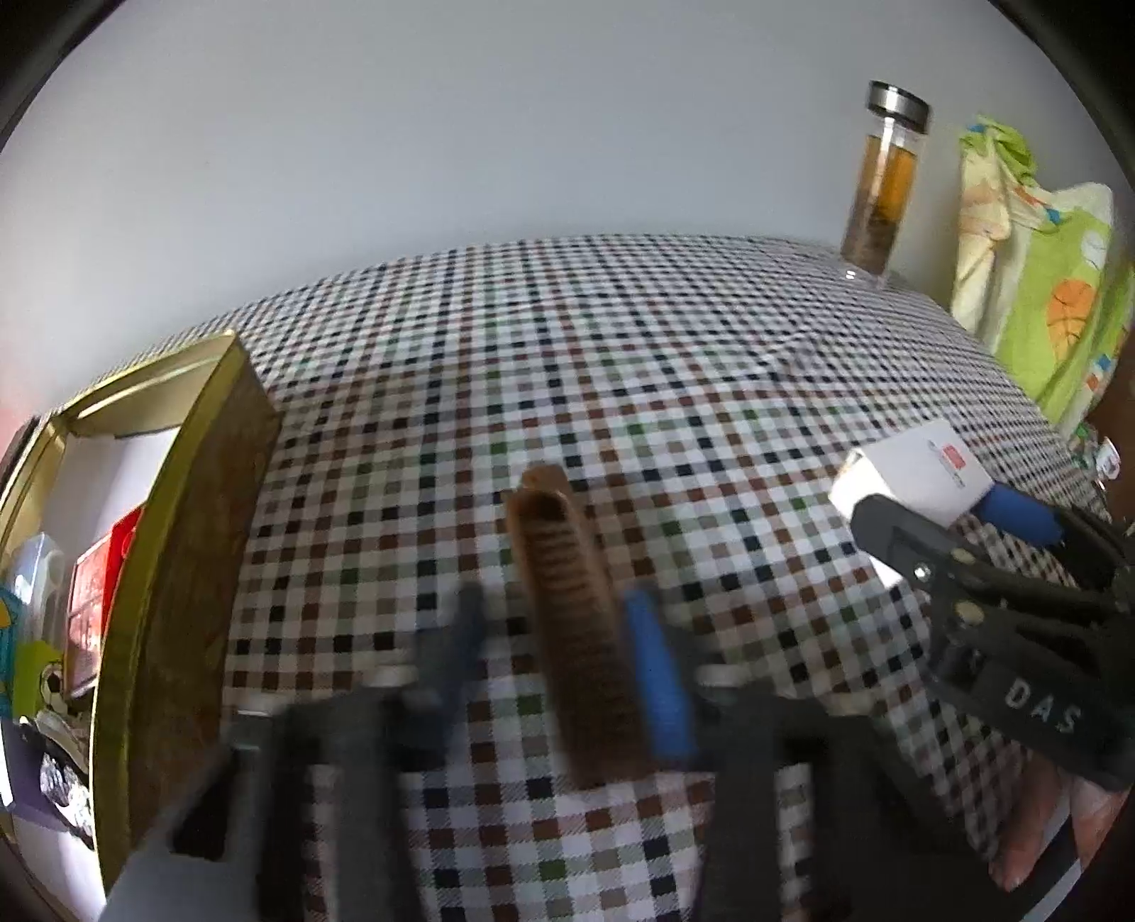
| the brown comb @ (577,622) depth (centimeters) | 11.2 |
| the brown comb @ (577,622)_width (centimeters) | 2.3 |
